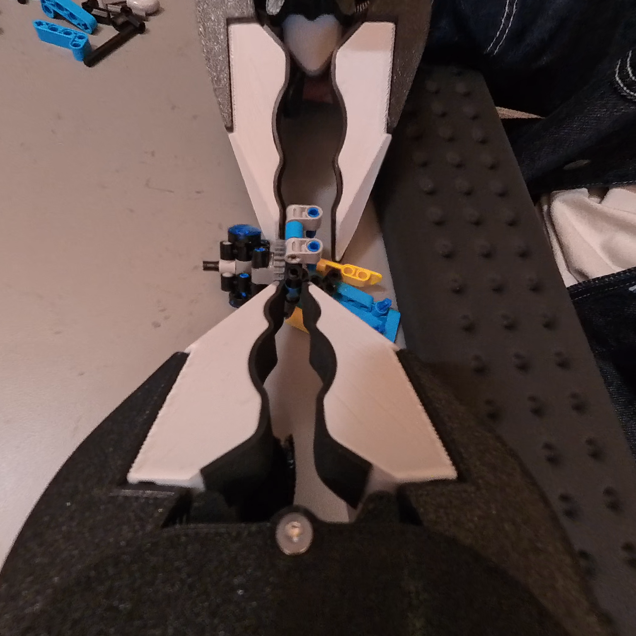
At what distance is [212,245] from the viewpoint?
0.602ft

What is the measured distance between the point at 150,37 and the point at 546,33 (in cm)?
26.8

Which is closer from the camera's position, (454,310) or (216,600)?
(216,600)

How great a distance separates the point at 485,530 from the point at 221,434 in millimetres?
51

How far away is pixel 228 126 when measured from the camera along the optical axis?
0.150 m

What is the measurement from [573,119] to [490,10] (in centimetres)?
8.9

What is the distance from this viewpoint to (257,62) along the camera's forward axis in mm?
142

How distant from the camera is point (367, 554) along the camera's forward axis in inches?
1.96

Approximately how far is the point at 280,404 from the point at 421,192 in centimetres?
15.0

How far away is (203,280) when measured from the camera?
17.5 centimetres

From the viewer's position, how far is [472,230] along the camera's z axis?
0.202m

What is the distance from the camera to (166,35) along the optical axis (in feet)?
0.750

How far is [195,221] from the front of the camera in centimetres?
18.6

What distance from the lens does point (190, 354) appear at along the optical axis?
0.091 metres

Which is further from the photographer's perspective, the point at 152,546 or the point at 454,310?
the point at 454,310

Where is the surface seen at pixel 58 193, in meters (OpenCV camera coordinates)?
(-0.140, -0.067, 0.171)

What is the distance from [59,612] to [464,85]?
0.322 meters

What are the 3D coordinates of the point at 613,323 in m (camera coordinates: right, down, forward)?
(0.183, 0.003, 0.220)

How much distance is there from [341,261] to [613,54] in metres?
0.248

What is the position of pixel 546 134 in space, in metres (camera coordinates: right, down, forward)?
(0.161, -0.131, 0.247)
